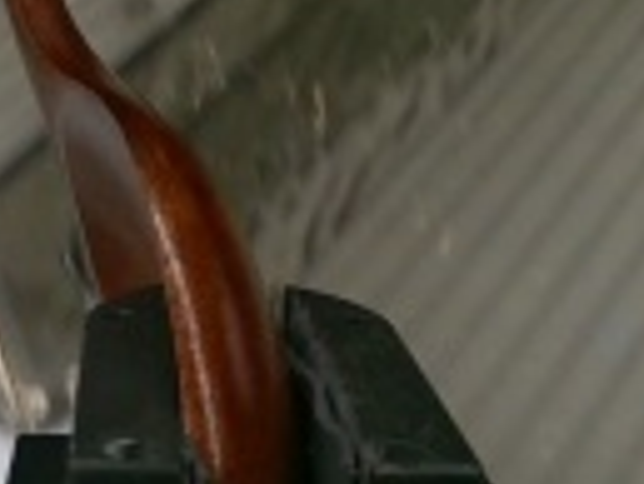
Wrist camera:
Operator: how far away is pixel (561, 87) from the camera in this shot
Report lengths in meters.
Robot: Roughly 0.298 meters
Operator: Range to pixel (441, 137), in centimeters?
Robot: Roughly 28.4 centimeters
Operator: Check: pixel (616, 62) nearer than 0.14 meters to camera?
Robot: No
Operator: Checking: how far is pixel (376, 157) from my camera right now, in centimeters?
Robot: Roughly 26.4 centimeters
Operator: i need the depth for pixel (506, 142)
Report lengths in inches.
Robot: Roughly 11.2 inches
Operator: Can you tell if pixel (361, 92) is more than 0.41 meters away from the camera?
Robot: No
